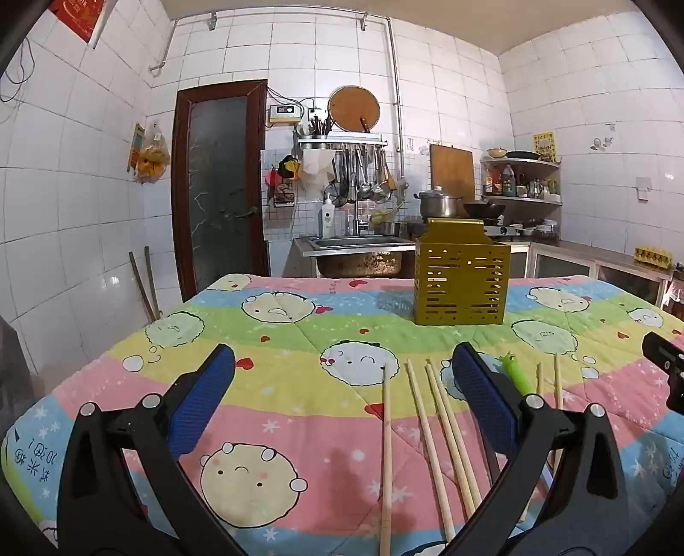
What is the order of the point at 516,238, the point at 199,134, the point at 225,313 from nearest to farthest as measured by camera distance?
the point at 225,313
the point at 199,134
the point at 516,238

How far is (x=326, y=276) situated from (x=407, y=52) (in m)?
1.92

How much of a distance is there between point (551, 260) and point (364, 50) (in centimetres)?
201.2

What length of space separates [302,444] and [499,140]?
2678 millimetres

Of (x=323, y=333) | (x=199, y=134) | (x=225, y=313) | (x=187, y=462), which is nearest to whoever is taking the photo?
(x=187, y=462)

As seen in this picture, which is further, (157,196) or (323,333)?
(157,196)

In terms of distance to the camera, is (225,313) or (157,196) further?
(157,196)

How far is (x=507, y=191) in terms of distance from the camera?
1.81 meters

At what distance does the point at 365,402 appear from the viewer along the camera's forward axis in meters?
0.23

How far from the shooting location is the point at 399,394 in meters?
0.24

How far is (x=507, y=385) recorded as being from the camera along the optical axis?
0.07 m

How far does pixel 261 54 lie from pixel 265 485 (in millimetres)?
2128

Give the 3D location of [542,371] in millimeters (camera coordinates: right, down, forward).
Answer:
(235, 115, 228)

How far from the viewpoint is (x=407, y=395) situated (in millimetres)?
239

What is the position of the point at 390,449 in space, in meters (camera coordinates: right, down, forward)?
(0.038, 0.139, 0.171)

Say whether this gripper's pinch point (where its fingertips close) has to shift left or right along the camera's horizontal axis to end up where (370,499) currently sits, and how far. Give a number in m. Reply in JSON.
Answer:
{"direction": "right", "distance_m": 0.020}

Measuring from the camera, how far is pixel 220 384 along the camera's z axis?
0.09 metres

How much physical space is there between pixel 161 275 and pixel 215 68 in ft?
4.93

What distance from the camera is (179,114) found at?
1302mm

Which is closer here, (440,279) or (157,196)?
(440,279)

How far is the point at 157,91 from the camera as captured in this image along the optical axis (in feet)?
3.90

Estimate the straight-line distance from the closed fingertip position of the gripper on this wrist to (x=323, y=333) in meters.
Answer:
0.25

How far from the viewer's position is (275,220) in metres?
1.63

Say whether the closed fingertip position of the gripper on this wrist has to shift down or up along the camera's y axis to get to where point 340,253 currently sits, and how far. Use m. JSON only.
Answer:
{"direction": "up", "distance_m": 0.118}

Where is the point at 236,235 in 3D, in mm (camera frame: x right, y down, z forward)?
(-685, -237, 1609)

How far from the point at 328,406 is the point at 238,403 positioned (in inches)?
3.50

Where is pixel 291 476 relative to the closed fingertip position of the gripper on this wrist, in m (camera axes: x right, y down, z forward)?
(-0.036, 0.113, 0.017)
